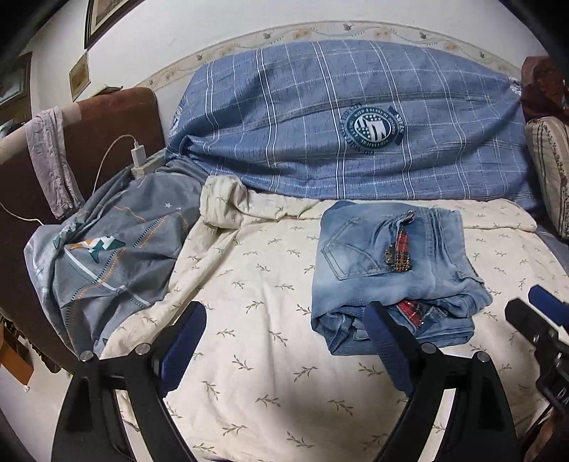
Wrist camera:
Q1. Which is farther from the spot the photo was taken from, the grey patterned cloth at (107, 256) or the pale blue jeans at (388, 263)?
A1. the grey patterned cloth

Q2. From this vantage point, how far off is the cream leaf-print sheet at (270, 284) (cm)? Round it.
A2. 30 cm

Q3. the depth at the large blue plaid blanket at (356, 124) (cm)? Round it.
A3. 43 cm

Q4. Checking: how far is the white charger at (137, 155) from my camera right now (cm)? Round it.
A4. 46 cm

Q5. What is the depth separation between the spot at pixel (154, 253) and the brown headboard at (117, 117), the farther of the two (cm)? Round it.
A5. 23 cm

